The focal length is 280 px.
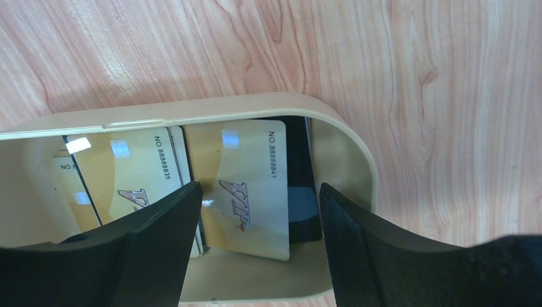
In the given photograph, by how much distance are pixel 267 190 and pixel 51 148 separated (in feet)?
0.404

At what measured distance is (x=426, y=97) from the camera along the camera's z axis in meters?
0.141

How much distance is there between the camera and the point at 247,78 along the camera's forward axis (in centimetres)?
14.0

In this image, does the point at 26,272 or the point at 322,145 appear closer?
the point at 26,272

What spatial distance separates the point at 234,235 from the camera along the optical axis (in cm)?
16.0

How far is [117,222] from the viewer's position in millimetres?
90

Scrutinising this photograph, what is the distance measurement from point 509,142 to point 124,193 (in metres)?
0.215

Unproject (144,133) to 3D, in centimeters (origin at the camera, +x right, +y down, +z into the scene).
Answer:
(-6.2, -0.9, 13.8)

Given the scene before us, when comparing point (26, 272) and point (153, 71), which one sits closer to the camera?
point (26, 272)

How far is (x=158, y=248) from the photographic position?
0.092 metres

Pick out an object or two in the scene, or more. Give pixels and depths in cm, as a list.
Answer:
- credit cards [246,166]: 14.1 cm
- dish [348,160]: 14.6 cm

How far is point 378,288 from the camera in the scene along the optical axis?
6.6cm

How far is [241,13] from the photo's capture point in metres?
0.128

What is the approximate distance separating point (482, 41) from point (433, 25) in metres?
0.026

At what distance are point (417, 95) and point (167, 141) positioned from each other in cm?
13.0

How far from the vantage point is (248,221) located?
0.154 m

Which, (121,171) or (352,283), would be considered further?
(121,171)

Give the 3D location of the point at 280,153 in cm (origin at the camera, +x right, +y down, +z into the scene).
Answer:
(0.6, 0.1, 13.5)
